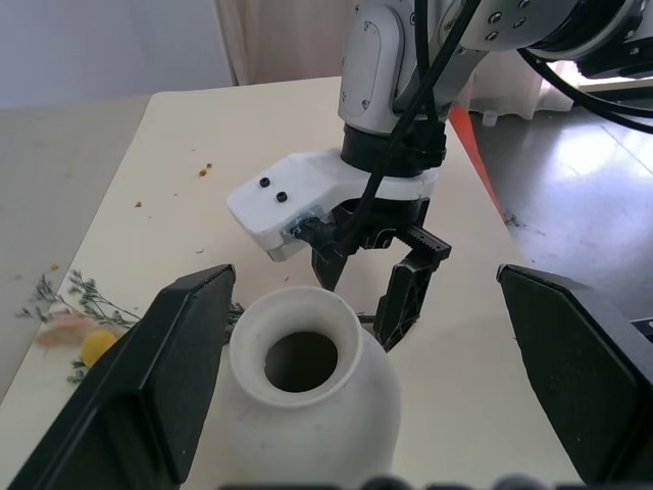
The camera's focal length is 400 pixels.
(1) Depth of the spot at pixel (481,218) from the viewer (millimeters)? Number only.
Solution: 359
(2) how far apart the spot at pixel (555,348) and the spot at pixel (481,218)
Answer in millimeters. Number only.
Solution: 299
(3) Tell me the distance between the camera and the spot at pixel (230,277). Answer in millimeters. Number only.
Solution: 103
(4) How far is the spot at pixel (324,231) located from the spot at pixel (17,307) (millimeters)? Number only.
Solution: 288
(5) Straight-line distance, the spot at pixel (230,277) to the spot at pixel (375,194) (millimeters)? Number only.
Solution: 128
